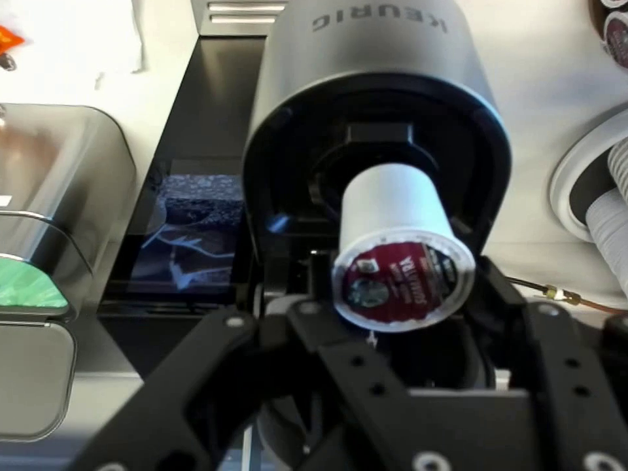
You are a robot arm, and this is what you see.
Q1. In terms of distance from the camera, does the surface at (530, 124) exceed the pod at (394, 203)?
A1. yes

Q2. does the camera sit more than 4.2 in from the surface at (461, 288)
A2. yes

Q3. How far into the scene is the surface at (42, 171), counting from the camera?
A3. Depth: 472 mm.

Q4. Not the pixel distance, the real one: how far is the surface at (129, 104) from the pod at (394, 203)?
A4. Approximately 459 mm.

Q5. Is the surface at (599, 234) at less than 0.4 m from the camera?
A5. no

